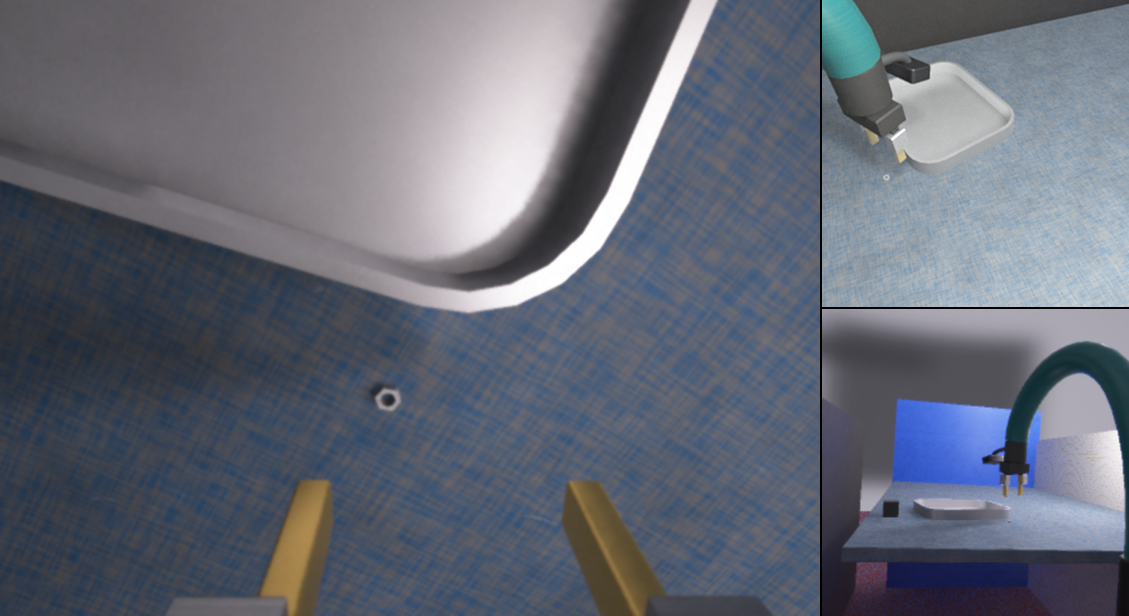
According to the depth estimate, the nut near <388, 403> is 19.1 centimetres from the camera.
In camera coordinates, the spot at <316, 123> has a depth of 15.8 centimetres.
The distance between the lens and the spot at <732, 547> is 22.1 centimetres.
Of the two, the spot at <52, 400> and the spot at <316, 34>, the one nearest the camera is the spot at <316, 34>.
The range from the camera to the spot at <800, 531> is 21.9 centimetres.
